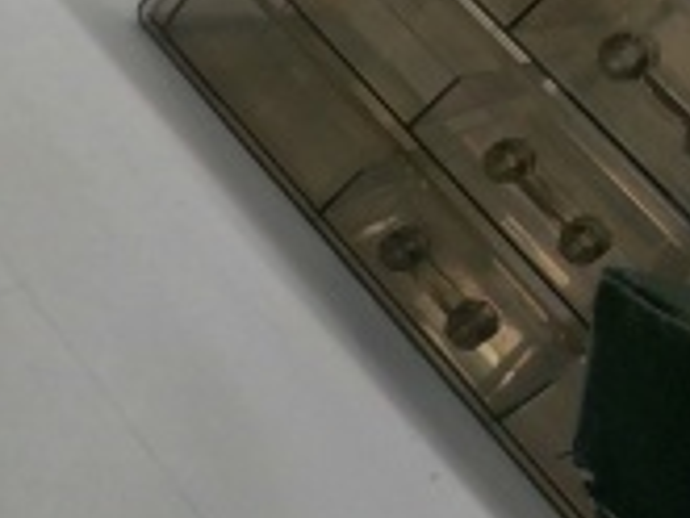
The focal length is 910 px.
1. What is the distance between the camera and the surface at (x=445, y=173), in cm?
23.9 cm
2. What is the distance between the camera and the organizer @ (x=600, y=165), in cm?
22.3 cm
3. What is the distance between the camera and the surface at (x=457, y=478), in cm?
22.7 cm
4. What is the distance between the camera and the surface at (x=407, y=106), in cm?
23.9 cm
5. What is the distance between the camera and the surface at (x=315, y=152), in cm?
25.2 cm
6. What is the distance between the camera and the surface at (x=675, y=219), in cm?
22.0 cm
